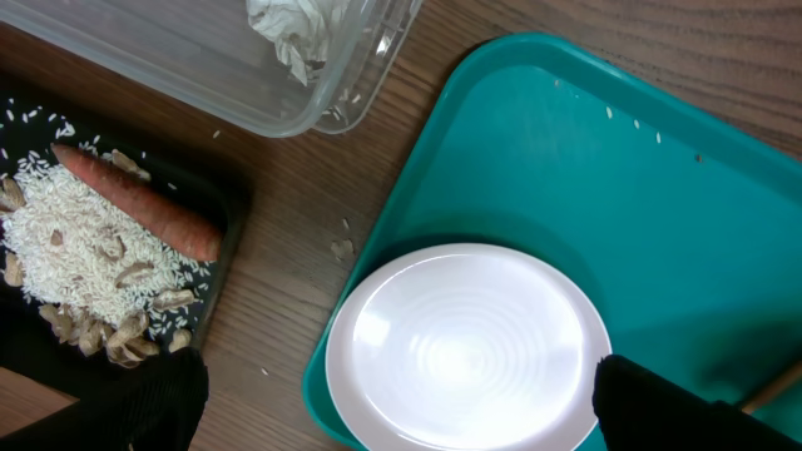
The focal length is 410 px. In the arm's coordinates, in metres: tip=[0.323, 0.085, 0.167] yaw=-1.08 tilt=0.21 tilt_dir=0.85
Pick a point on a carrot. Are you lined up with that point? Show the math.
Carrot: pixel (177, 224)
Going straight down, the gripper lands at: (422, 210)
Gap right in the image ~ -0.151 m
Gap up in the image ~ -0.008 m
Image right, in the arm's axes = (cos(yaw), sin(yaw)) = (cos(-1.08), sin(-1.08)) = (0.471, -0.882)
Image up, in the arm's axes = (-sin(yaw), cos(yaw)) = (0.882, 0.471)
Move = gap right * image right + gap up * image up = -0.151 * (0.471, -0.882) + (-0.008) * (0.882, 0.471) = (-0.078, 0.129) m
Target = tip + move = (0.323, 0.085) + (-0.078, 0.129) = (0.245, 0.214) m
Length of the move = sqrt((-0.078)**2 + 0.129**2) = 0.151 m
Lined up (within 0.02 m)? 0.151 >= 0.02, so no
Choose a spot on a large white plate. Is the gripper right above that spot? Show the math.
Large white plate: pixel (469, 345)
Going straight down, the gripper lands at: (422, 210)
Gap right in the image ~ 0.035 m
Gap up in the image ~ -0.096 m
Image right, in the arm's axes = (cos(yaw), sin(yaw)) = (cos(-1.08), sin(-1.08)) = (0.471, -0.882)
Image up, in the arm's axes = (-sin(yaw), cos(yaw)) = (0.882, 0.471)
Move = gap right * image right + gap up * image up = 0.035 * (0.471, -0.882) + (-0.096) * (0.882, 0.471) = (-0.068, -0.076) m
Target = tip + move = (0.323, 0.085) + (-0.068, -0.076) = (0.255, 0.009) m
Length of the move = sqrt((-0.068)**2 + (-0.076)**2) = 0.102 m
Lined up (within 0.02 m)? 0.102 >= 0.02, so no
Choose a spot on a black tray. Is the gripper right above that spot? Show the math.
Black tray: pixel (45, 361)
Going straight down, the gripper lands at: (422, 210)
Gap right in the image ~ -0.283 m
Gap up in the image ~ -0.123 m
Image right, in the arm's axes = (cos(yaw), sin(yaw)) = (cos(-1.08), sin(-1.08)) = (0.471, -0.882)
Image up, in the arm's axes = (-sin(yaw), cos(yaw)) = (0.882, 0.471)
Move = gap right * image right + gap up * image up = -0.283 * (0.471, -0.882) + (-0.123) * (0.882, 0.471) = (-0.242, 0.192) m
Target = tip + move = (0.323, 0.085) + (-0.242, 0.192) = (0.081, 0.277) m
Length of the move = sqrt((-0.242)**2 + 0.192**2) = 0.309 m
Lined up (within 0.02 m)? 0.309 >= 0.02, so no
